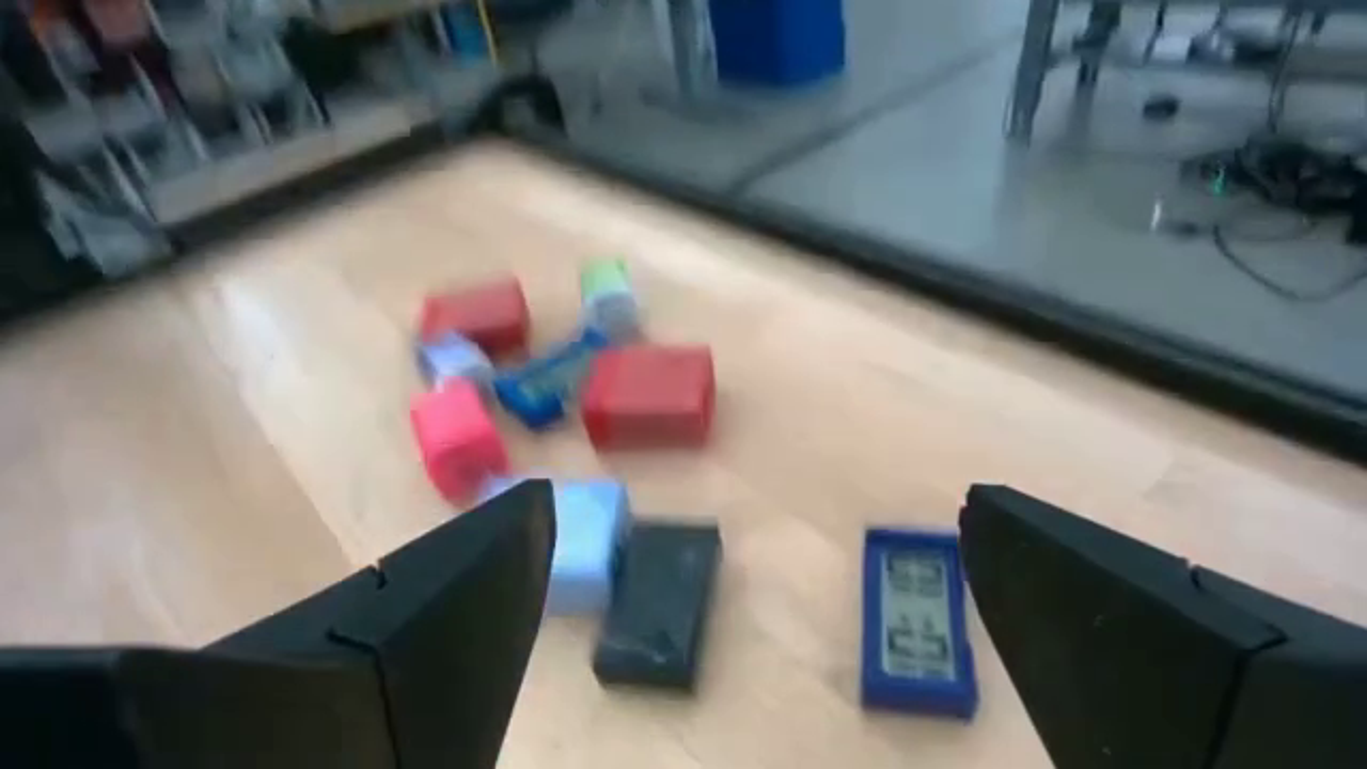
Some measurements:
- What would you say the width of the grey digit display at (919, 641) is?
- It measures about 2.2 centimetres.
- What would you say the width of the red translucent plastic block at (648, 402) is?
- It measures about 6.0 centimetres.
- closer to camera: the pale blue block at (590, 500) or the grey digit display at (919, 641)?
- It looks like the grey digit display is nearer.
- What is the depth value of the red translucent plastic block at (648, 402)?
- The depth is 30.8 centimetres.
